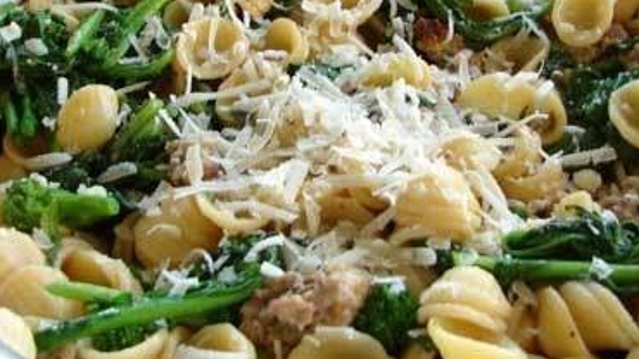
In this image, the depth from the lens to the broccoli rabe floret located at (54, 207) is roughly 46 centimeters.
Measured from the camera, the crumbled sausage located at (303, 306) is 42 centimeters away.
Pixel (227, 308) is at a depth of 44 centimeters.
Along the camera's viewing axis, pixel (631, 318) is 44 centimeters out.
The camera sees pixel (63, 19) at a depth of 53 centimeters.
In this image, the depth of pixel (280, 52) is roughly 51 centimeters.
